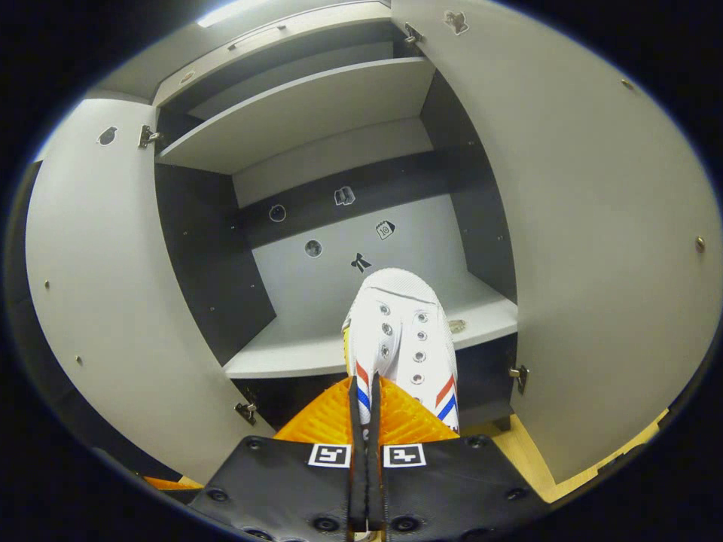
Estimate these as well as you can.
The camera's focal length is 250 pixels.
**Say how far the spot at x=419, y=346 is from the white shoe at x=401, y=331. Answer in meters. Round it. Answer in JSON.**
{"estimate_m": 0.02}

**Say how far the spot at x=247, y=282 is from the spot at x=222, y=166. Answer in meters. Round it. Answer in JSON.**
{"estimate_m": 0.32}

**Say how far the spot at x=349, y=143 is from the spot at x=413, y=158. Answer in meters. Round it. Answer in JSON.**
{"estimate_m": 0.15}

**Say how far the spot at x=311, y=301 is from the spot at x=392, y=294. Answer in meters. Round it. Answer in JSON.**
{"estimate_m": 0.45}

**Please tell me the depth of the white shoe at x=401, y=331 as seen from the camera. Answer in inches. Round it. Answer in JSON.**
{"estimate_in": 6}

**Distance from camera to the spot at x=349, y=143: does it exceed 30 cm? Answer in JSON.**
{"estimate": true}

